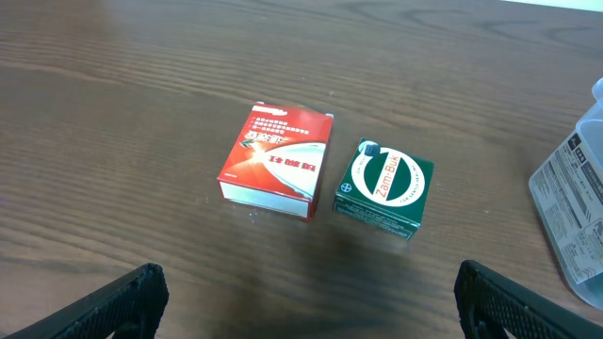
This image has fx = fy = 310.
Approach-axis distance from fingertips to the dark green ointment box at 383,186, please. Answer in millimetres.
127 millimetres
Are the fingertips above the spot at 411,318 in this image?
Yes
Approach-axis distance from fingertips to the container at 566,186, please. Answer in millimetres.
118 millimetres
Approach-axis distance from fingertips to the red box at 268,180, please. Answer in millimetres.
125 millimetres
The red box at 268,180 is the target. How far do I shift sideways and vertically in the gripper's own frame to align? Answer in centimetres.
Left: 2.5 centimetres, down: 3.2 centimetres
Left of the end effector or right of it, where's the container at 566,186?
Right
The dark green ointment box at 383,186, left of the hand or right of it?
Right
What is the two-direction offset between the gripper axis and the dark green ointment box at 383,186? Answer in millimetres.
Right: 59 millimetres, down: 38 millimetres
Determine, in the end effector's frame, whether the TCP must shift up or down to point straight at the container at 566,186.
Down
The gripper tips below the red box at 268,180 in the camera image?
Yes
